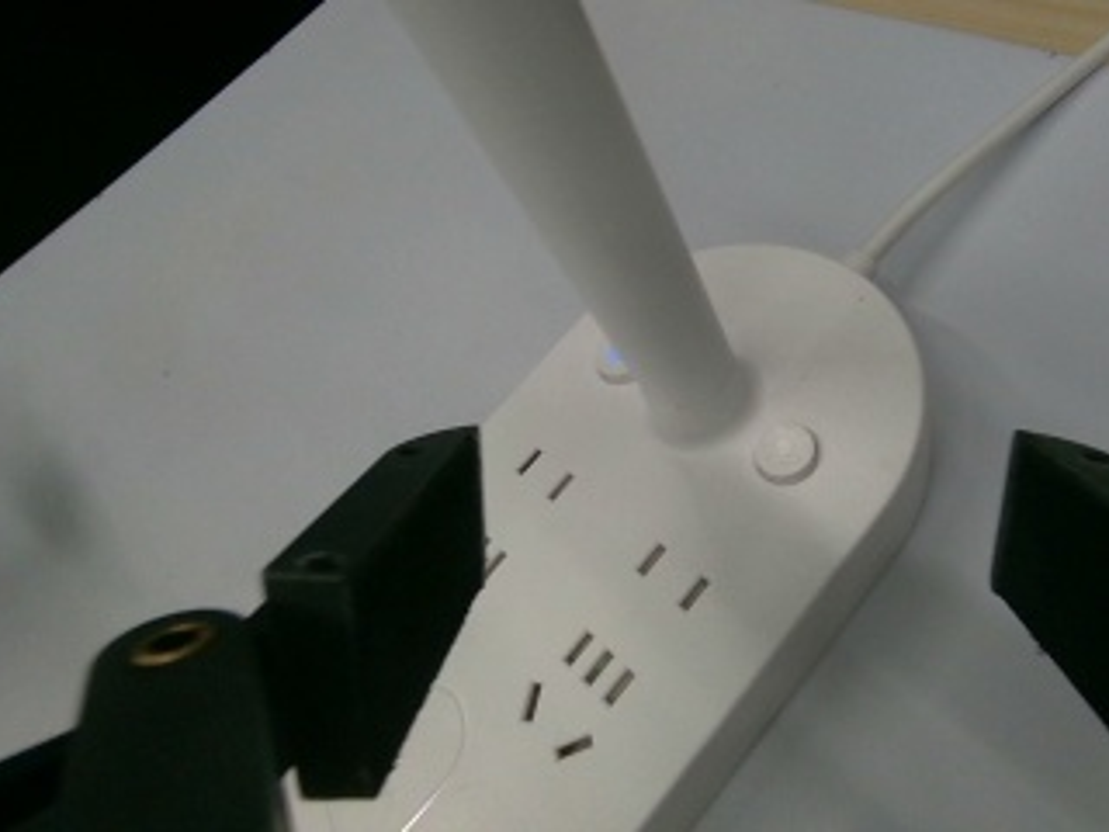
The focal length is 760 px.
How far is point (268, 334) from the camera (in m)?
0.303
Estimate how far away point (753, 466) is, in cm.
16.8
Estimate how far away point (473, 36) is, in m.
0.093
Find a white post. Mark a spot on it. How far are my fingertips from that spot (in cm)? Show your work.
Where the fingertips would meet: at (723, 459), depth ≈ 11.2 cm
White post: at (514, 57), depth ≈ 9.6 cm
Ahead = object depth − fingertip depth = 9.6 − 11.2 = -1.6 cm
Right of the fingertips ≈ -2.8 cm
Down from the fingertips ≈ -5.2 cm
Distance = √(ahead² + right² + down²) = √((-1.6)² + (-2.8)² + (-5.2)²) = 6.1 cm
